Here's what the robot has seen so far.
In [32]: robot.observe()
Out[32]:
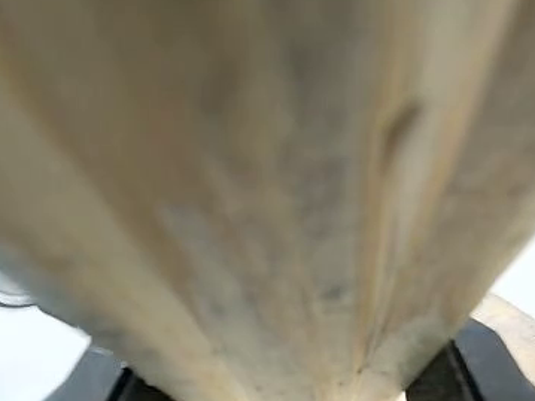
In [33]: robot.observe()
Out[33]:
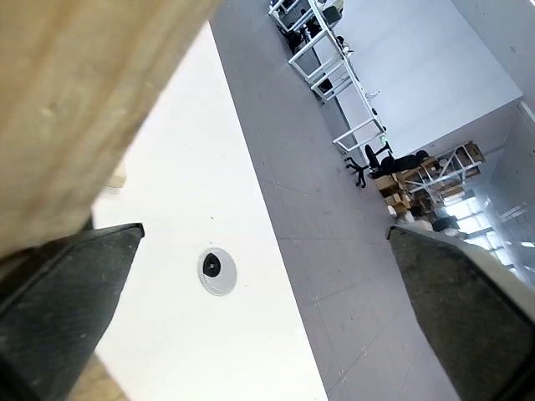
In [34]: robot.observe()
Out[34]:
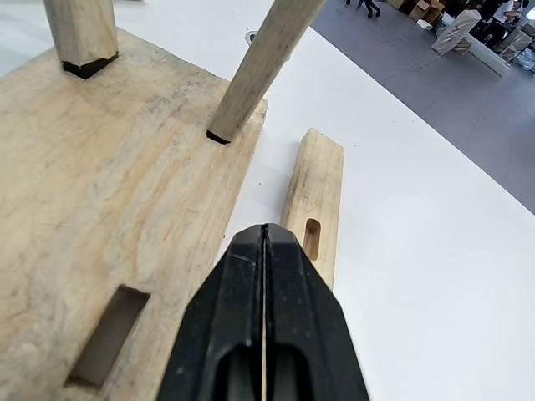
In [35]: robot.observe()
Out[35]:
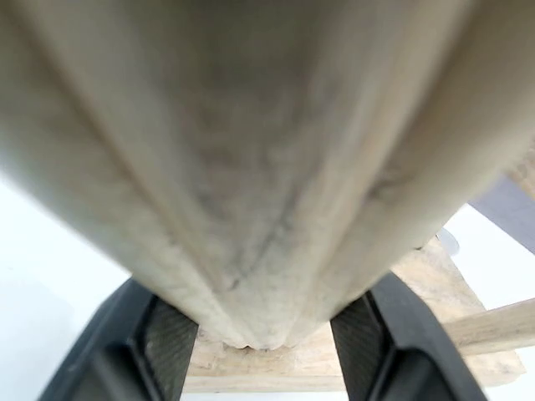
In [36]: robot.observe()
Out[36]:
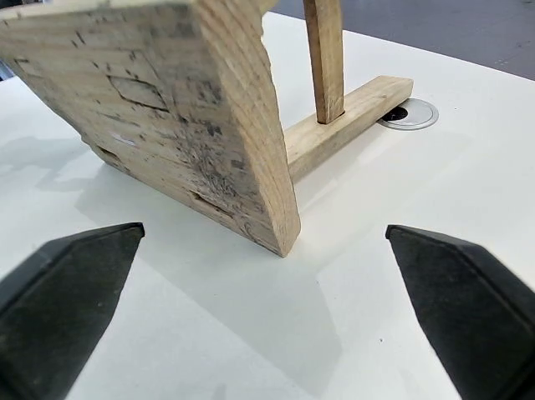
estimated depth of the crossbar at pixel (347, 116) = 23 cm.
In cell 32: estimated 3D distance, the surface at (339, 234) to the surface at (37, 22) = 3 cm.
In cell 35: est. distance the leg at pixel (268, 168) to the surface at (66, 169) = 3 cm.
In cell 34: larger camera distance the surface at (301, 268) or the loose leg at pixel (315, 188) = The loose leg at pixel (315, 188).
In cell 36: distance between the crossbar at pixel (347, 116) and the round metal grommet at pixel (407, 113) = 8 cm.
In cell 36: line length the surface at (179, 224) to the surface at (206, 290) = 7 cm.
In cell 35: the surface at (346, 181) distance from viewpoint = 5 cm.
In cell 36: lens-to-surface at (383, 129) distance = 25 cm.
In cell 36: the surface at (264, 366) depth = 13 cm.
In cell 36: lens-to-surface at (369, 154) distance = 23 cm.
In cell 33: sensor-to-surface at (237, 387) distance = 23 cm.
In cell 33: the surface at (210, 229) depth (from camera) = 28 cm.
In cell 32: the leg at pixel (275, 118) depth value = 4 cm.
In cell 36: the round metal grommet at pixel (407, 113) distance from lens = 26 cm.
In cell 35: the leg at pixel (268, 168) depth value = 4 cm.
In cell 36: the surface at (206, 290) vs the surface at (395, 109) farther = The surface at (395, 109).
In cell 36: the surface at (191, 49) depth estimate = 8 cm.
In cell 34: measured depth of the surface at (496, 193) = 33 cm.
